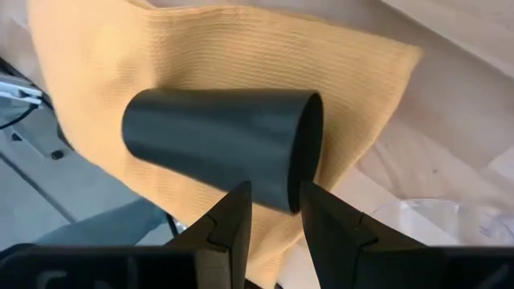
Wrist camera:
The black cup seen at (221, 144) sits 2.0 in from the gripper's fingertips.
